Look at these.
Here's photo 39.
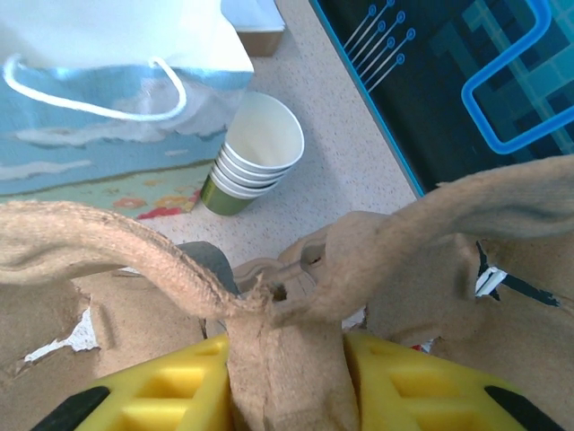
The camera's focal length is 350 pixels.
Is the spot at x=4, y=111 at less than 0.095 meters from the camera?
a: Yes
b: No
b: No
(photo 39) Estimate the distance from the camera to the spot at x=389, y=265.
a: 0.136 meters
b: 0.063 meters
b: 0.063 meters
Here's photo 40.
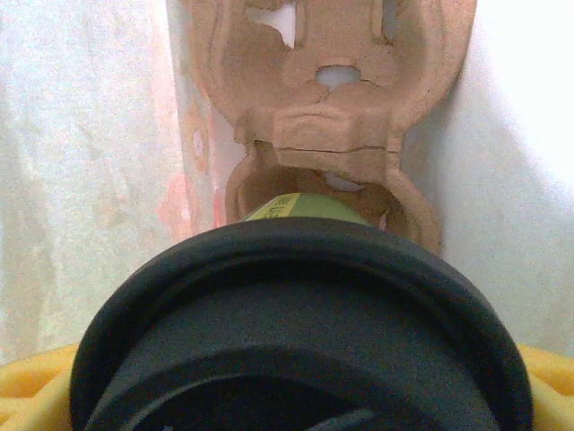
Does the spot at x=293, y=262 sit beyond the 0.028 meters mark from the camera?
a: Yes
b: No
a: Yes
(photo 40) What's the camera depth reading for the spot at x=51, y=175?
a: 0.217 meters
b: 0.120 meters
a: 0.217 meters
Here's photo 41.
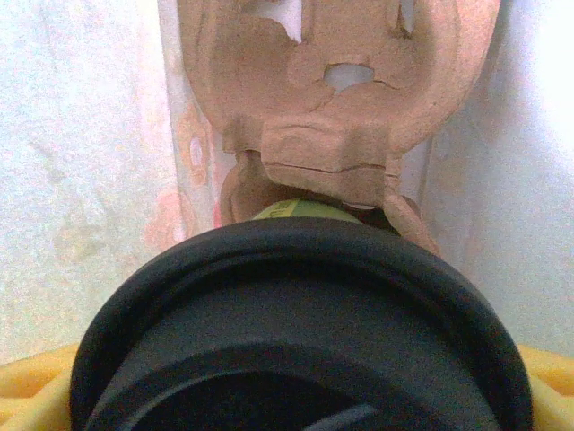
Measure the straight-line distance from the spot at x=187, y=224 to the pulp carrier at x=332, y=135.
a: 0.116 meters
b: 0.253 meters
a: 0.116 meters
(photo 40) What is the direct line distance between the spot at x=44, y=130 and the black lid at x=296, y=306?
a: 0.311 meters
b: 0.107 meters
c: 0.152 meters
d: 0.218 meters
d: 0.218 meters
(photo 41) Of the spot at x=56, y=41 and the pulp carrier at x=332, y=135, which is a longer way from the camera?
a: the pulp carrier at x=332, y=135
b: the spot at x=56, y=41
b: the spot at x=56, y=41
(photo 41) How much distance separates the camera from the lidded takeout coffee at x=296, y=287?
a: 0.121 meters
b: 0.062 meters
b: 0.062 meters
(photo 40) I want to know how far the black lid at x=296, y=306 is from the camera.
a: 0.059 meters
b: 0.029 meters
a: 0.059 meters
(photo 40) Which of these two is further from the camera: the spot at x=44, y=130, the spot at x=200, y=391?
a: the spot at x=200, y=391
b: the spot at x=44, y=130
b: the spot at x=44, y=130
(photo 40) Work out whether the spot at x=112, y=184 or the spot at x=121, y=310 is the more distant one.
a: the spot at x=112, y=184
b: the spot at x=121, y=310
a: the spot at x=112, y=184
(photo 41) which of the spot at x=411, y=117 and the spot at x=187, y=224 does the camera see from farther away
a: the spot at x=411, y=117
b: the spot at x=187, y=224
b: the spot at x=187, y=224
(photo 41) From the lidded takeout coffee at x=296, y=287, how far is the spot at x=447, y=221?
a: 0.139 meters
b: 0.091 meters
a: 0.139 meters
